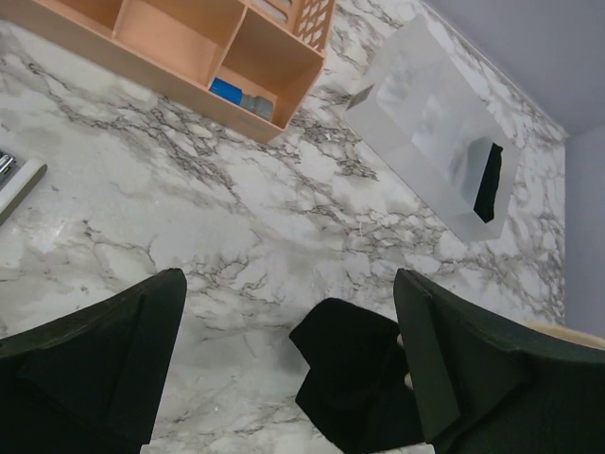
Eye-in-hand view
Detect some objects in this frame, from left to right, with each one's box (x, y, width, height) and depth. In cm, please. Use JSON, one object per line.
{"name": "orange compartment organizer", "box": [0, 0, 337, 142], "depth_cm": 34.1}
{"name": "white plastic box", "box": [345, 17, 175, 224], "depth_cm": 54.6}
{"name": "black cloth", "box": [474, 144, 29, 79], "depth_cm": 54.6}

